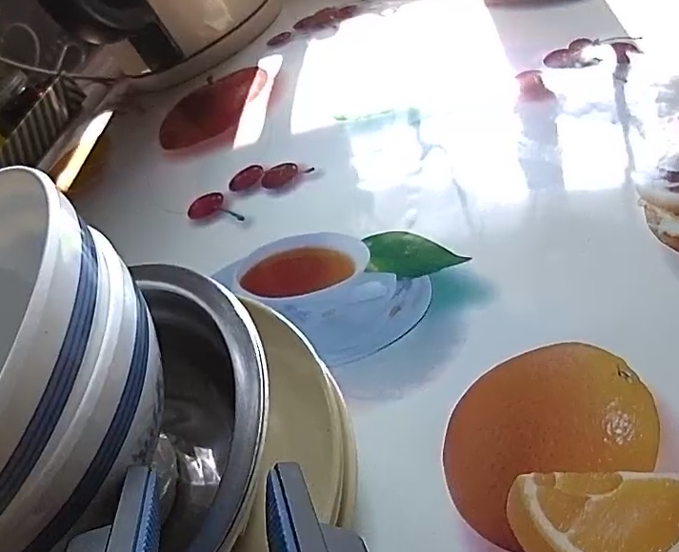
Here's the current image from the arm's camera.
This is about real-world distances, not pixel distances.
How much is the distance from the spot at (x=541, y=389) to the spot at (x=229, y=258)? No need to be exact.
0.15 m.
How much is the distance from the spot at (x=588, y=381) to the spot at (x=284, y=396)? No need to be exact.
0.09 m.
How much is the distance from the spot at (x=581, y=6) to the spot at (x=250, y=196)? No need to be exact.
0.22 m.
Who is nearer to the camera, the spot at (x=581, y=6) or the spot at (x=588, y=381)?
The spot at (x=588, y=381).
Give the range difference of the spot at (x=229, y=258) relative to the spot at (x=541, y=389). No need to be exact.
0.09 m.
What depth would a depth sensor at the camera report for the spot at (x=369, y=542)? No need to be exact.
0.16 m.
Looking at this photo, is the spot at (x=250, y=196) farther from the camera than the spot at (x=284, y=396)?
Yes.
